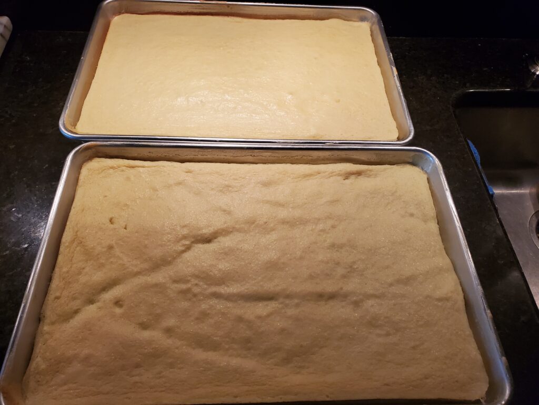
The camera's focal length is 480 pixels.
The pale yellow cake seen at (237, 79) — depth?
Roughly 69.3 cm.
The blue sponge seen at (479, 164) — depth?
Roughly 64.7 cm.
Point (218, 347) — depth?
Roughly 50.0 cm.
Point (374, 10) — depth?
Roughly 76.3 cm.
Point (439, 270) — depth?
Roughly 54.9 cm.
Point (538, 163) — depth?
Roughly 78.7 cm.
